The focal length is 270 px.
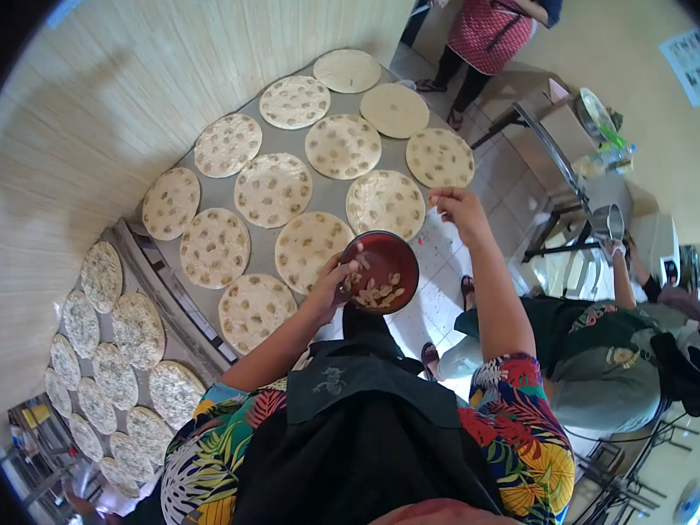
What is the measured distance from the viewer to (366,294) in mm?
493

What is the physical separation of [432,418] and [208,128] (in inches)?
33.14

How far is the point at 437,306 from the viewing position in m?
1.417

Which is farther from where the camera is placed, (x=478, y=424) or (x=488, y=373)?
(x=488, y=373)

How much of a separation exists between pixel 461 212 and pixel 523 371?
262 mm

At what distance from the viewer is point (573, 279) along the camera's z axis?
54.48 inches

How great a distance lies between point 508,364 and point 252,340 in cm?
54.9

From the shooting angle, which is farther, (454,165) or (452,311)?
(452,311)

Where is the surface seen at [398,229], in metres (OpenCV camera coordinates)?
(0.120, -0.083, 0.658)

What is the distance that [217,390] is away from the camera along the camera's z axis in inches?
13.07

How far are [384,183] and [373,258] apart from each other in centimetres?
25.4

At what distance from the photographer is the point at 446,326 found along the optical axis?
56.05 inches

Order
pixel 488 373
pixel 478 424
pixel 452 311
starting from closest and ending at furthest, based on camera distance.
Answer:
pixel 478 424, pixel 488 373, pixel 452 311

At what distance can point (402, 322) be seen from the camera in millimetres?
1379

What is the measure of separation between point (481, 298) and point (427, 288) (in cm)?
103.6

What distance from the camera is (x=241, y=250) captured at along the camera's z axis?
2.033 ft

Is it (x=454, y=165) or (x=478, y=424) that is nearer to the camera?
(x=478, y=424)

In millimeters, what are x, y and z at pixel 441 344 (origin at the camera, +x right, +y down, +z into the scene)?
(518, 461, 1412)

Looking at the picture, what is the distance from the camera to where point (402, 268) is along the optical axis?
0.503 m

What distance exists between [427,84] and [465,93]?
24.4cm

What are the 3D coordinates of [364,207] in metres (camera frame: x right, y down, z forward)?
(0.034, -0.139, 0.666)

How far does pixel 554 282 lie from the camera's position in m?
1.433

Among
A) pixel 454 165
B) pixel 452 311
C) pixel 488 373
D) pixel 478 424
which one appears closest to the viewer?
pixel 478 424
